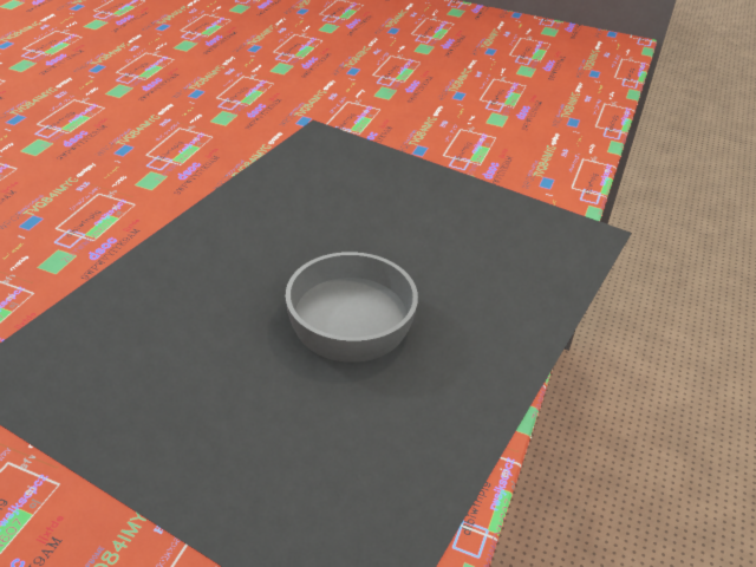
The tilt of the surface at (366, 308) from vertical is 90 degrees.
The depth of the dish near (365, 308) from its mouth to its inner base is 2.5 cm.
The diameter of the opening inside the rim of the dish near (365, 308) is 11.0 cm.
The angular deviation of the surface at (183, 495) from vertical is 90 degrees.
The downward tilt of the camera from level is 41 degrees.
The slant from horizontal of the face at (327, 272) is 79 degrees.
